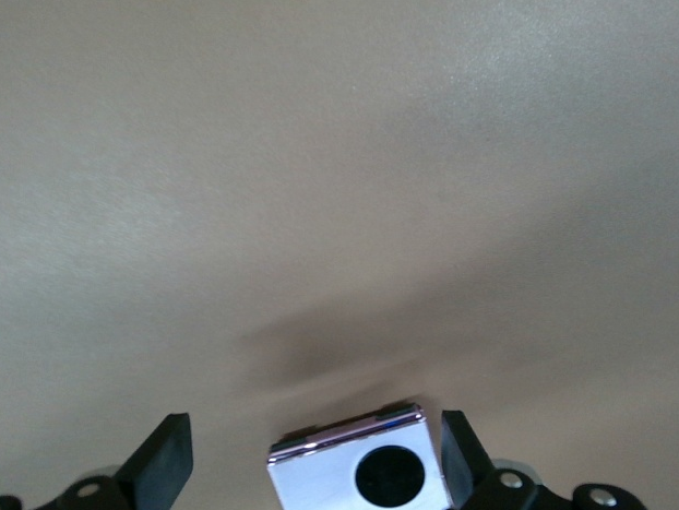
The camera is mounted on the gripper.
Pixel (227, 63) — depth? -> It's 17 cm away.
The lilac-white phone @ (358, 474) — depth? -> It's 19 cm away.
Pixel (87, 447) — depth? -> It's 20 cm away.
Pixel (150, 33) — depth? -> It's 17 cm away.
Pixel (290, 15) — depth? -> It's 17 cm away.
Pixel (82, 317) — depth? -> It's 19 cm away.
